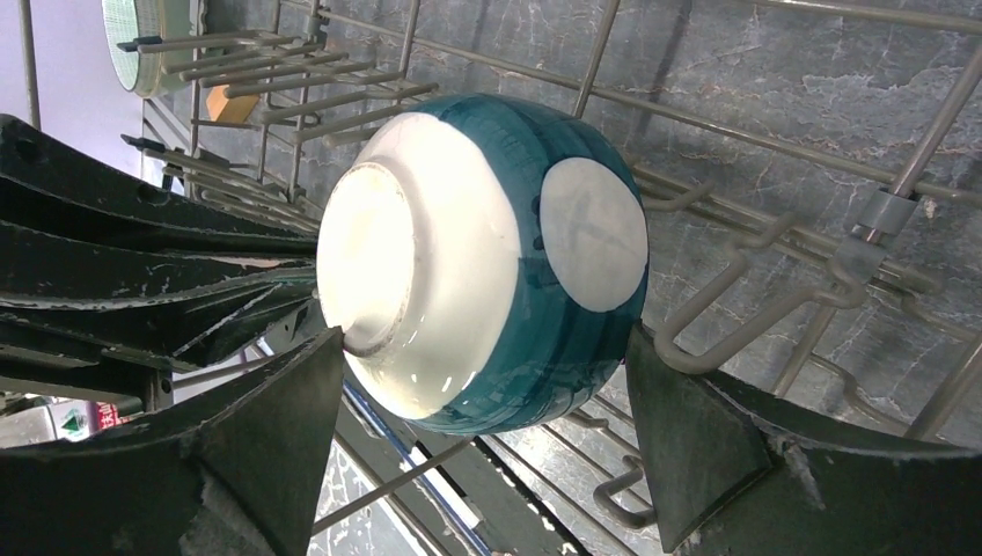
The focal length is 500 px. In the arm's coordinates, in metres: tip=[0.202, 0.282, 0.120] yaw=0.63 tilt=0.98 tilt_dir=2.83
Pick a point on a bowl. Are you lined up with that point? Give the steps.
Bowl: at (482, 242)
Going straight down, the gripper lands at: (483, 336)
Error right in the picture ≈ 0.020 m
Error up in the picture ≈ 0.030 m
Picture right, in the arm's axes = (cos(yaw), sin(yaw)) = (cos(0.63), sin(0.63)) = (0.808, 0.589)
Picture up, in the arm's axes = (-sin(yaw), cos(yaw)) = (-0.589, 0.808)
Move = error right * picture right + error up * picture up = 0.020 * (0.808, 0.589) + 0.030 * (-0.589, 0.808) = (-0.002, 0.036) m
New position = tip + move = (0.202, 0.282) + (-0.002, 0.036) = (0.200, 0.318) m
Length of the move = sqrt((-0.002)^2 + 0.036^2) = 0.036 m
Lined up (within 0.02 m)? 0.036 >= 0.02, so no
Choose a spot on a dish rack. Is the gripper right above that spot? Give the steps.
Dish rack: at (789, 266)
Going straight down, the gripper lands at: (483, 336)
Error right in the picture ≈ 0.058 m
Error up in the picture ≈ 0.016 m
Picture right, in the arm's axes = (cos(yaw), sin(yaw)) = (cos(0.63), sin(0.63)) = (0.808, 0.589)
Picture up, in the arm's axes = (-sin(yaw), cos(yaw)) = (-0.589, 0.808)
Move = error right * picture right + error up * picture up = 0.058 * (0.808, 0.589) + 0.016 * (-0.589, 0.808) = (0.037, 0.047) m
New position = tip + move = (0.202, 0.282) + (0.037, 0.047) = (0.239, 0.329) m
Length of the move = sqrt(0.037^2 + 0.047^2) = 0.060 m
Lined up (within 0.02 m)? 0.060 >= 0.02, so no
